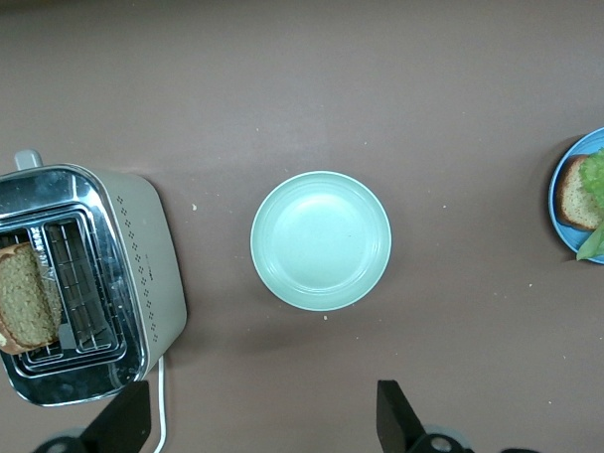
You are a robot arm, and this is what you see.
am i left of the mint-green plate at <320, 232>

Yes

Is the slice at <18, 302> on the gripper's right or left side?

Left

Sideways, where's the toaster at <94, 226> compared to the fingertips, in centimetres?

Left: 18 cm

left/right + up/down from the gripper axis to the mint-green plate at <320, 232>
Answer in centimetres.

Right: 5 cm / up: 4 cm

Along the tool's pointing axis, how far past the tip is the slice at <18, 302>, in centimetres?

20 cm

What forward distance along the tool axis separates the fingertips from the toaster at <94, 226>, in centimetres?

22 cm

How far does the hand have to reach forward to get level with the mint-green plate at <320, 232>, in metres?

0.40 m

